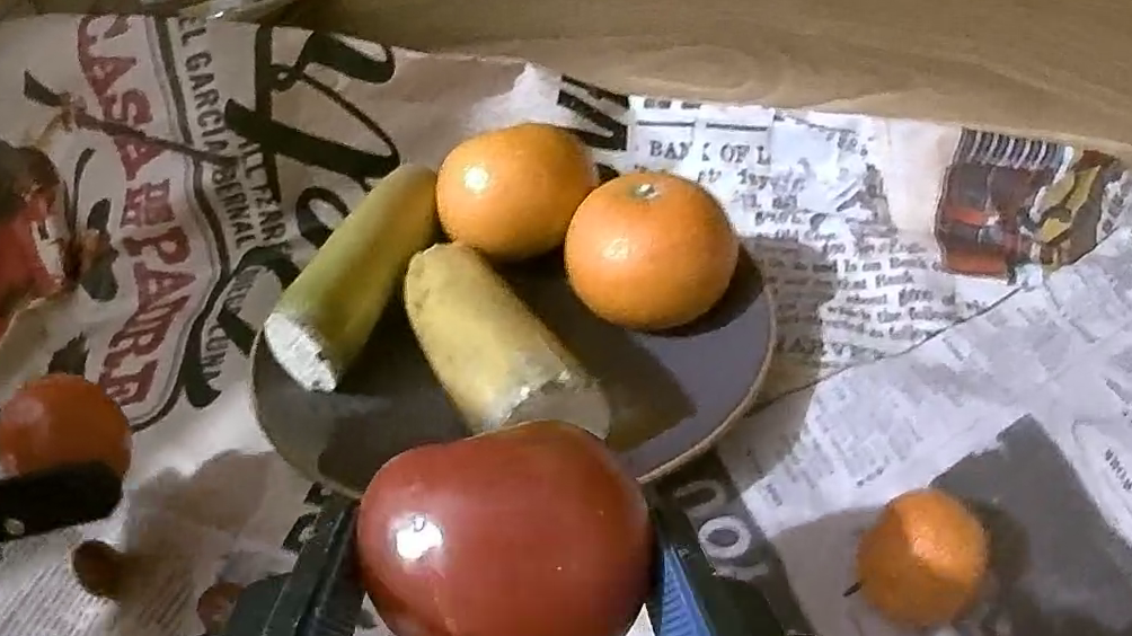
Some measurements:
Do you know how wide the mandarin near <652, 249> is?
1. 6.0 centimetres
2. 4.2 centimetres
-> 1.
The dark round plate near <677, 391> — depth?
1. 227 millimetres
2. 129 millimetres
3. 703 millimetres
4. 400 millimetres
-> 1.
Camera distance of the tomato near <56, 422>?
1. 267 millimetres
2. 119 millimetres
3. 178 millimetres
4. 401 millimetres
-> 3.
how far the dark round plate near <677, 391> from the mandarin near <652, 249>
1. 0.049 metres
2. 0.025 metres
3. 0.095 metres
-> 1.
